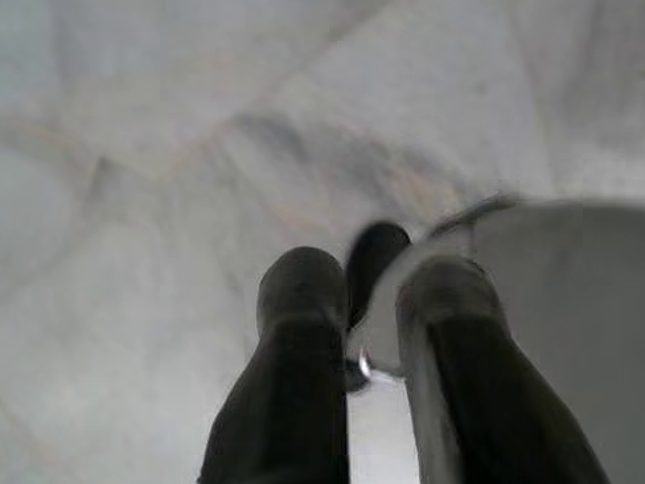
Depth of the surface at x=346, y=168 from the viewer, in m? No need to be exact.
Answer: 0.60 m
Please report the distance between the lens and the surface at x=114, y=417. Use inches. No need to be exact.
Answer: 25 in
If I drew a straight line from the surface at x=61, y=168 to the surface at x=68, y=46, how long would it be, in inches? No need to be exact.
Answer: 5 in
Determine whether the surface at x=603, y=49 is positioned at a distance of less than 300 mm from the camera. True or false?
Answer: False
